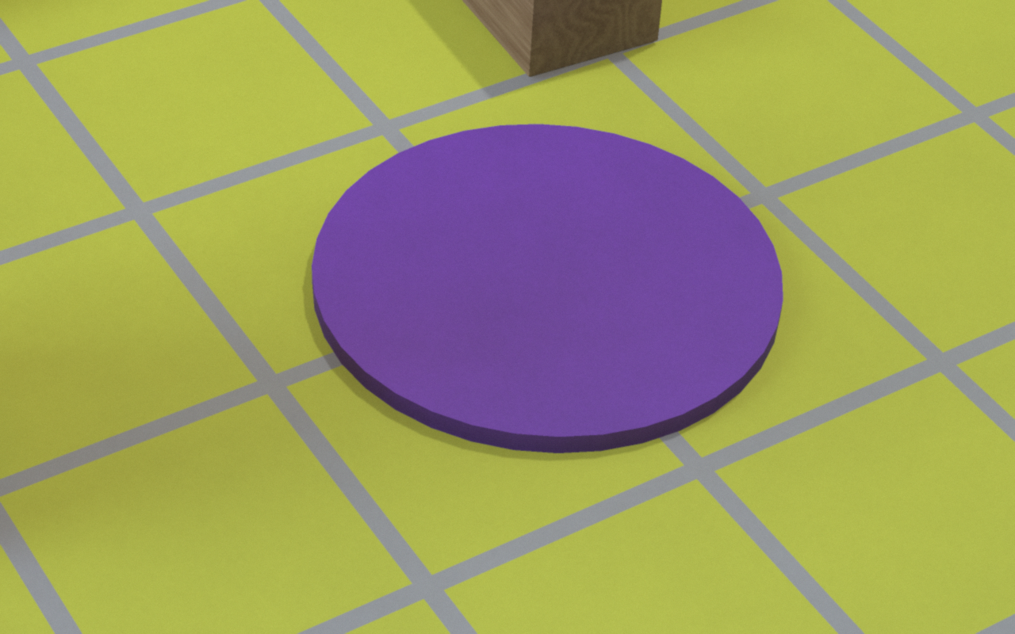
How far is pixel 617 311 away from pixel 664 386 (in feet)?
0.067

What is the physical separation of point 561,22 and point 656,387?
3.81 inches

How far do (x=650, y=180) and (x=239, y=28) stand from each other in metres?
0.096

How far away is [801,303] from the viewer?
0.426m

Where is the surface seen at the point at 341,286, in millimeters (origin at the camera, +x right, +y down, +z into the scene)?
(-30, -5, 418)

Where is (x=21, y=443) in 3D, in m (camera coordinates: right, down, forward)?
(-0.081, 0.021, 0.391)

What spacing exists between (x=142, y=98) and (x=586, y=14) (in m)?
0.090

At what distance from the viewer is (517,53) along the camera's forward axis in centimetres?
47.3

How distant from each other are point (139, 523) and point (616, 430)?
81 millimetres

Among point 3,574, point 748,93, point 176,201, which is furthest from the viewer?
point 748,93

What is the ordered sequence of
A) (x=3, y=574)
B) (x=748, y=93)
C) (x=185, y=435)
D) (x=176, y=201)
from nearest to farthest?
(x=3, y=574)
(x=185, y=435)
(x=176, y=201)
(x=748, y=93)

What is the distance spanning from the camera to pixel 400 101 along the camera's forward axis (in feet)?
1.525

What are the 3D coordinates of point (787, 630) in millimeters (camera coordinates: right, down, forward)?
(44, 49, 369)

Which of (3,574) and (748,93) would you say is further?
(748,93)

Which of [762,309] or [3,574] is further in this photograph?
[762,309]

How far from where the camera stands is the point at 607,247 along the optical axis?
1.407 feet

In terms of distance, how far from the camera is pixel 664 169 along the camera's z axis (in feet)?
1.465

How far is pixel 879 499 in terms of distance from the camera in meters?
0.391

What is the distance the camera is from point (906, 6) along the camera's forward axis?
0.498m

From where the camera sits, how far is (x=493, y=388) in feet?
1.312

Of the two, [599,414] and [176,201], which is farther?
[176,201]

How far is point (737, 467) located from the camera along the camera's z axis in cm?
39.5

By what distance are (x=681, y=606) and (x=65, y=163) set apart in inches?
6.07
